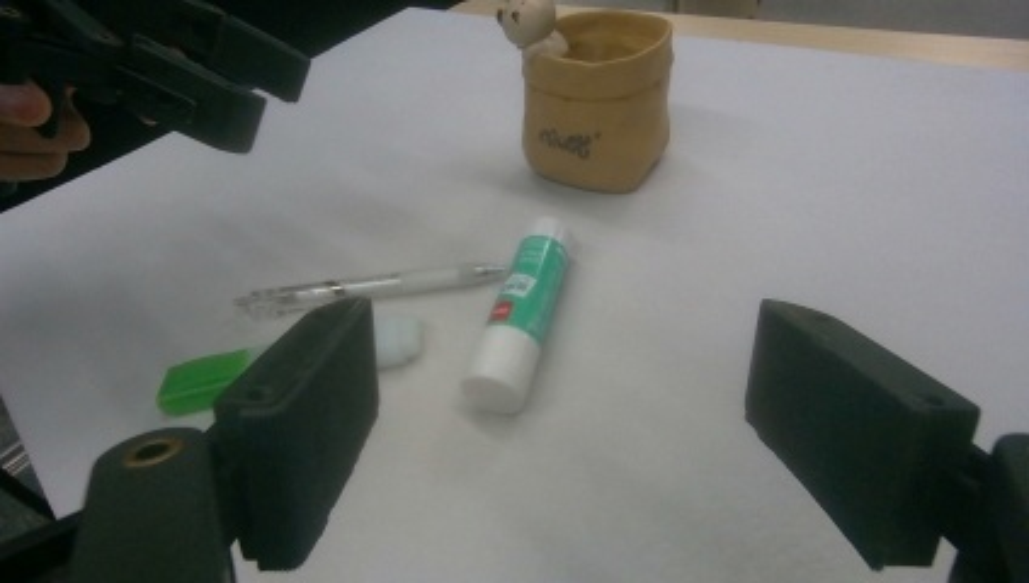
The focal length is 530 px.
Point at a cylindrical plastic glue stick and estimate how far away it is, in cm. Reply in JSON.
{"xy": [498, 380], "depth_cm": 19.5}
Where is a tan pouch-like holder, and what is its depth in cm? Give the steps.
Position in the image: (595, 129)
Edges: (526, 98), (667, 102)
Size in the image = √((667 - 526)² + (102 - 98)²) = 141 px
Actual size ≈ 7.4 cm
Distance from the camera = focal length × actual size / size in the image = 530 × 7.4 / 141 = 27.8 cm
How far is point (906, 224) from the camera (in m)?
0.246
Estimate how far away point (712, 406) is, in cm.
19.8
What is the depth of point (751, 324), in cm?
22.2
